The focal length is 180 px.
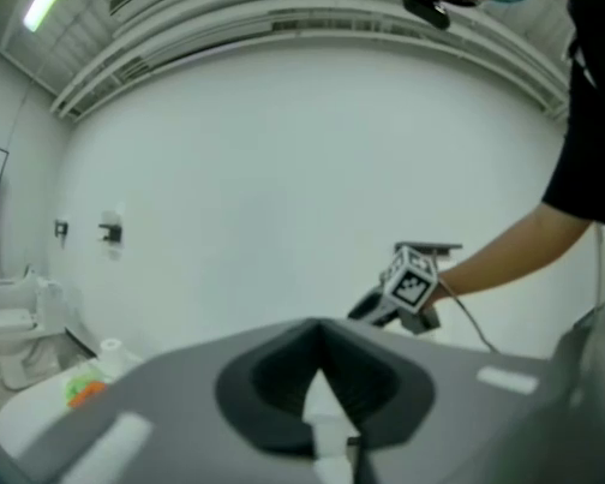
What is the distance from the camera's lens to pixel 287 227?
30.84 inches

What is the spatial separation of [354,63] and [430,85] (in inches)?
21.19

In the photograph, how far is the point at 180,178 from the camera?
34.44 inches

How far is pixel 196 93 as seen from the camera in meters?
0.948

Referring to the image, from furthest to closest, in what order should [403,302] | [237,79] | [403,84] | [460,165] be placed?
[237,79]
[403,84]
[460,165]
[403,302]

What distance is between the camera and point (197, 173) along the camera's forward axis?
864 millimetres

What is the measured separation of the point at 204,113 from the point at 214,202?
0.634 m

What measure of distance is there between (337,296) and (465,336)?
2.250 ft

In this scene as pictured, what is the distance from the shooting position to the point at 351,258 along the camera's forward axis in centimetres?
74.3

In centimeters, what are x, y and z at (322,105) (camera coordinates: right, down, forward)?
(9.8, -74.9, 83.1)

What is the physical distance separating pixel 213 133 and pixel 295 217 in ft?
2.324

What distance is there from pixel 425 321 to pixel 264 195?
75.7 centimetres

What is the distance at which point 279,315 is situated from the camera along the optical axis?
0.754m

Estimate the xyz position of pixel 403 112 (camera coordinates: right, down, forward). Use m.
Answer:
(0.564, -0.731, 0.782)

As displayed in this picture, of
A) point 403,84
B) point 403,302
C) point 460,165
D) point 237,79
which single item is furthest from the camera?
point 237,79

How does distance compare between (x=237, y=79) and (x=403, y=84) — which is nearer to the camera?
(x=403, y=84)

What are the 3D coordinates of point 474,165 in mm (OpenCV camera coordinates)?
(972, -425, 713)

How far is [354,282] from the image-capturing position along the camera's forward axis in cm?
73.3

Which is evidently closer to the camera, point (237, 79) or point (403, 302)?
point (403, 302)

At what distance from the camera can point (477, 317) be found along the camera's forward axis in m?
0.643

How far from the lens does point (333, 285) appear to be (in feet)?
2.429

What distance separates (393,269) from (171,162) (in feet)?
4.030

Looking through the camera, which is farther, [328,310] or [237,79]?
[237,79]
